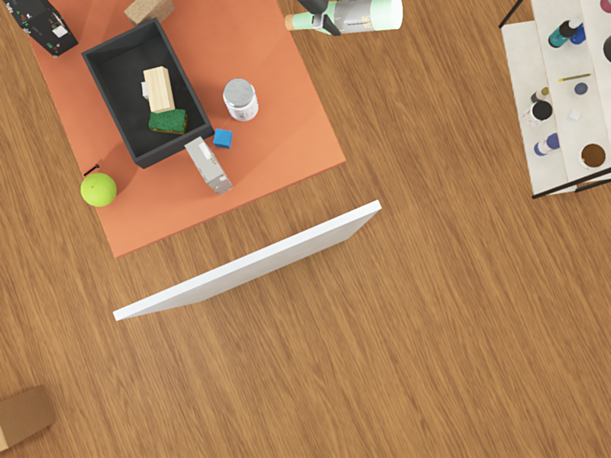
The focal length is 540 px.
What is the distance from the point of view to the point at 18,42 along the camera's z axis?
224.6 centimetres

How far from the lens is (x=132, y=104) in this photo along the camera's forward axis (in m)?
1.359

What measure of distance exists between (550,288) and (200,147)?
5.274ft

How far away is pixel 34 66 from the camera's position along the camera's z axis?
2.237m

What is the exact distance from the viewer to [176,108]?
135.8cm

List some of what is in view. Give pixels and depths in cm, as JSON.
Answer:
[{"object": "block", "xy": [159, 89], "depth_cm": 128.1}]

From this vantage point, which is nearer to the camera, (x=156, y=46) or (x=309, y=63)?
(x=156, y=46)

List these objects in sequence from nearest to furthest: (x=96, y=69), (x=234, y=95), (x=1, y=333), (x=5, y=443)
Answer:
(x=234, y=95), (x=96, y=69), (x=5, y=443), (x=1, y=333)

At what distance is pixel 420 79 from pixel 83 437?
1.959 m

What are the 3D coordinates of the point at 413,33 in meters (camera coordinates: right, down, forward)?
(0.449, -0.811, 2.249)

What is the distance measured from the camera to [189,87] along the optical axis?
1289 mm

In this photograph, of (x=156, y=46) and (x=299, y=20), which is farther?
(x=156, y=46)

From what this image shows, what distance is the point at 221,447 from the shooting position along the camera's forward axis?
209.8cm

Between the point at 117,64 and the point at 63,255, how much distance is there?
1.072 metres

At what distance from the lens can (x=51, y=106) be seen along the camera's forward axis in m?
2.221

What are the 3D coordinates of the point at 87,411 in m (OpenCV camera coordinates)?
(-0.850, 0.710, 2.111)

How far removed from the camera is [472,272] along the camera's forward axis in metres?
2.160

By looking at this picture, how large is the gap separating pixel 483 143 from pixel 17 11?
1699 millimetres
